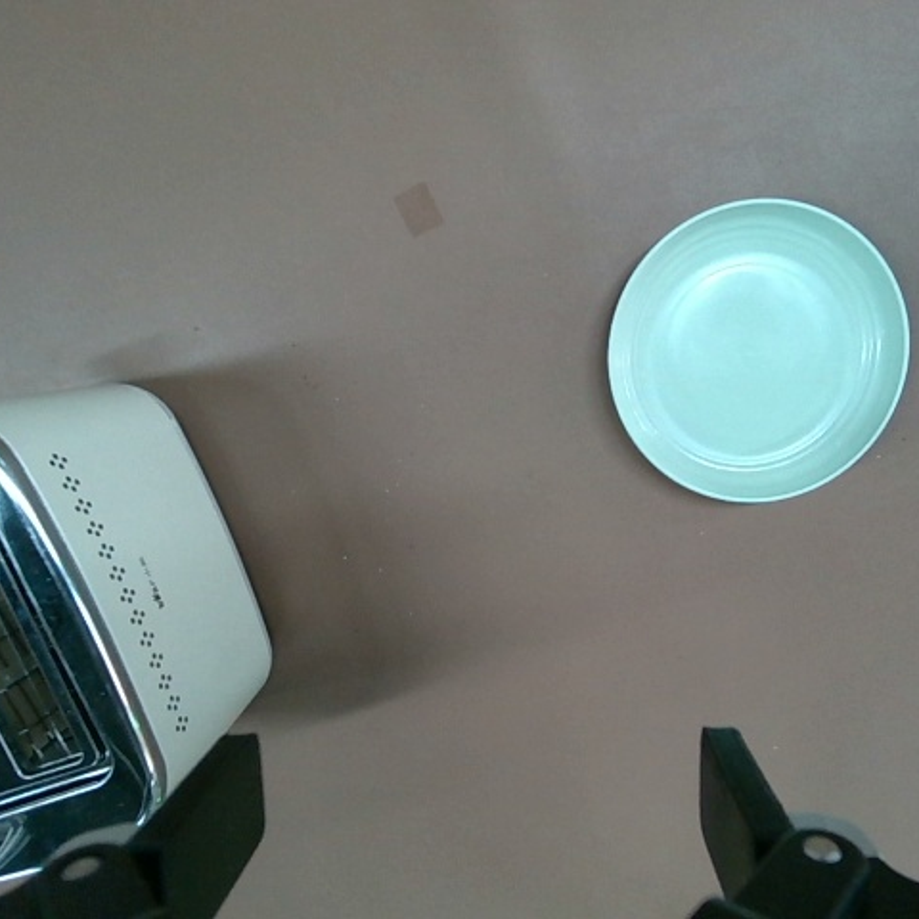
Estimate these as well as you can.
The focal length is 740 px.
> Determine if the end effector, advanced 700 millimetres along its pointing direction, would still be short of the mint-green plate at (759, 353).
no
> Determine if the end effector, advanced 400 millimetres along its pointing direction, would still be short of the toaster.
no
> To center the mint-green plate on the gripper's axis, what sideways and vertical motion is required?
165 millimetres to the right, 110 millimetres up
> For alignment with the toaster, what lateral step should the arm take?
217 millimetres to the left
